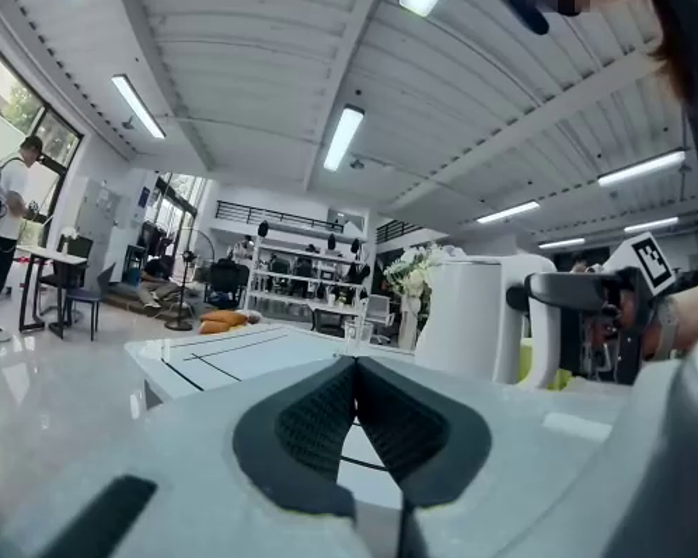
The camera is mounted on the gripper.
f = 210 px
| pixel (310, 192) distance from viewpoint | 4.0 m |
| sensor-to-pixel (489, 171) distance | 2.6 m |
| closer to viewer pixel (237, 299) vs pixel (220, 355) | pixel (220, 355) |
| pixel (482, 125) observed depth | 1.8 m |
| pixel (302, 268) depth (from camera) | 3.7 m |
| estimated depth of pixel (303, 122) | 2.2 m |
